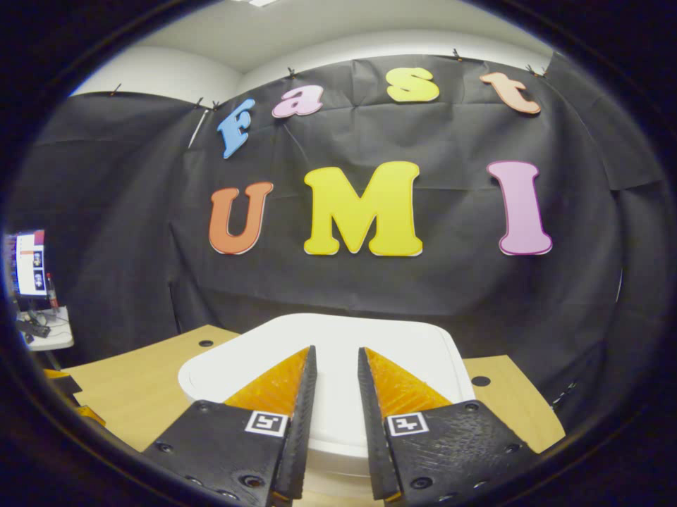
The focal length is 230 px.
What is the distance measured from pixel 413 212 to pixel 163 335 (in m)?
1.24

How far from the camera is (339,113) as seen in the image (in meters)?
0.65

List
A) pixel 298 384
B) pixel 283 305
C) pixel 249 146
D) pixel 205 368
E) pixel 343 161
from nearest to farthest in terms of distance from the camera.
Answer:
pixel 298 384 → pixel 205 368 → pixel 343 161 → pixel 283 305 → pixel 249 146

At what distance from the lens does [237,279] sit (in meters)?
0.77

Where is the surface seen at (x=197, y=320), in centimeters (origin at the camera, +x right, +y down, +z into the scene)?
(-66.5, 34.9, 86.0)

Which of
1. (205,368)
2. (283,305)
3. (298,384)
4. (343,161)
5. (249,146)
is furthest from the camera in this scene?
(249,146)

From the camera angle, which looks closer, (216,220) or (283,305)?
(283,305)

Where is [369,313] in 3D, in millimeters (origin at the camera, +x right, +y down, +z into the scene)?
(89, 193, 613)

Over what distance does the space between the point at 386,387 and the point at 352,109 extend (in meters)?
0.85

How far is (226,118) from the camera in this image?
0.86 meters

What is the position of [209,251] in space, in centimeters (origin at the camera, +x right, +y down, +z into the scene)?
(-53.6, -1.4, 82.6)

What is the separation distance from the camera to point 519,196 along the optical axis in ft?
1.42

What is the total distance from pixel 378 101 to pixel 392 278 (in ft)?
2.23

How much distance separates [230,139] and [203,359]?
1072 millimetres

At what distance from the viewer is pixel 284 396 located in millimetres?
81

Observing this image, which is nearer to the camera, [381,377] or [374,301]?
[381,377]

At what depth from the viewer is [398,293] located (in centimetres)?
58.3

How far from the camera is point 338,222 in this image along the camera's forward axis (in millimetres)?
641

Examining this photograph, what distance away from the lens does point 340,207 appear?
0.64 meters

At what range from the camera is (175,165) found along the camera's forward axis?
87.2 cm

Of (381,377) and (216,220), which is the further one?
(216,220)

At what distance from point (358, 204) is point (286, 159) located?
336mm

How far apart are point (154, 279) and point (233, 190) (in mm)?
625
